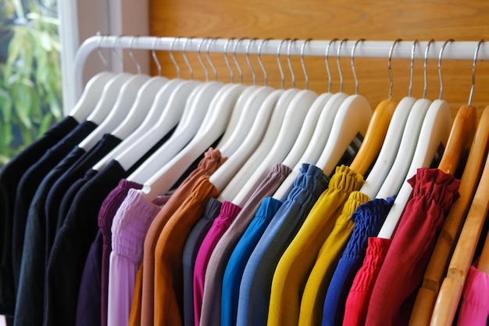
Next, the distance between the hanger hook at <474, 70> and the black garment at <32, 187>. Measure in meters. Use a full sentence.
The black garment at <32, 187> lies at a distance from the hanger hook at <474, 70> of about 0.69 metres.
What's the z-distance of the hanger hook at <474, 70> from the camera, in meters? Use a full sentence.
Seen from the camera, the hanger hook at <474, 70> lies at a depth of 1.12 metres.
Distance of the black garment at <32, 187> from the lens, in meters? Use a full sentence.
Along the camera's viewing axis, the black garment at <32, 187> is 1.31 metres out.
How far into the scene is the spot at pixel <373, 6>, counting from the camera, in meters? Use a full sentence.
The z-distance from the camera to the spot at pixel <373, 6> is 1.51 metres.
